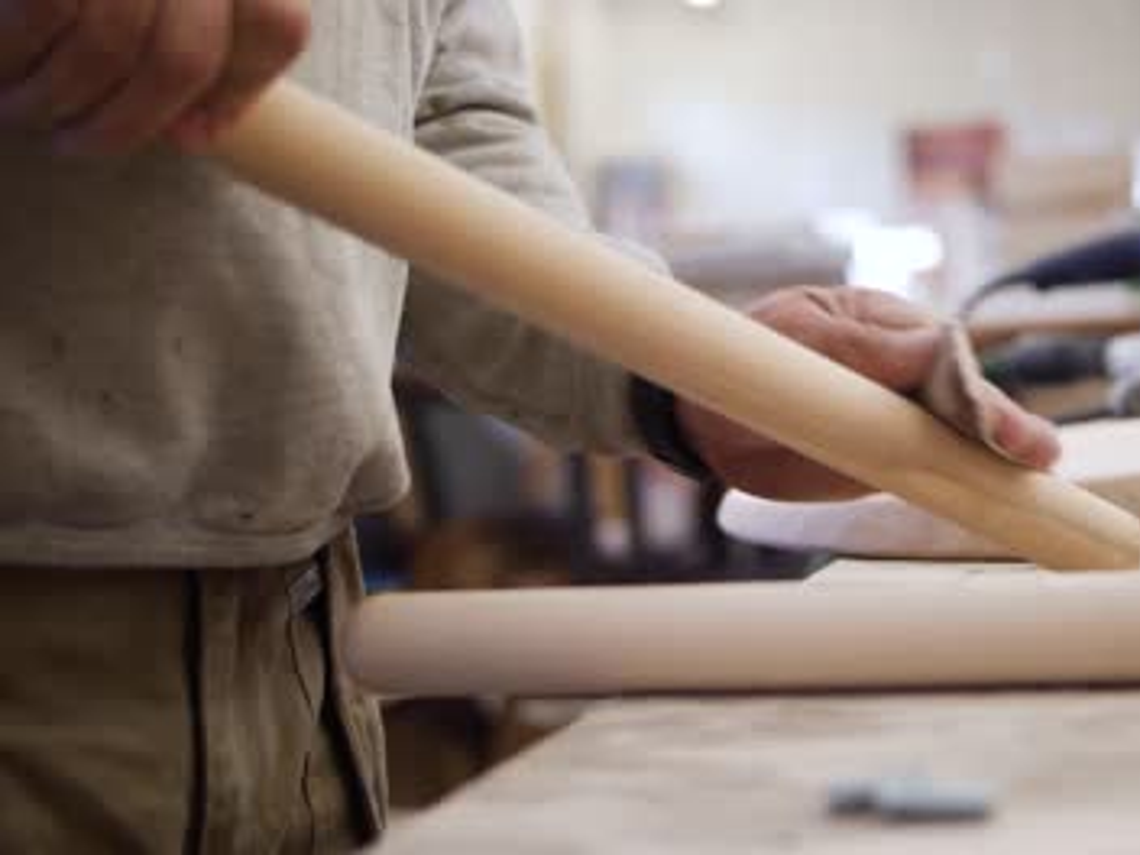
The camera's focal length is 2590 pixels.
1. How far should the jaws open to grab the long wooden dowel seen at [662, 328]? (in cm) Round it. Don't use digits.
Four centimetres
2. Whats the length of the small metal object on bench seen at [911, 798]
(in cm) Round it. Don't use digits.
Five centimetres
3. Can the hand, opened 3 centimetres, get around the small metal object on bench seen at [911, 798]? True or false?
True
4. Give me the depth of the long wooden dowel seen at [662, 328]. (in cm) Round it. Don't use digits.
One hundred one centimetres
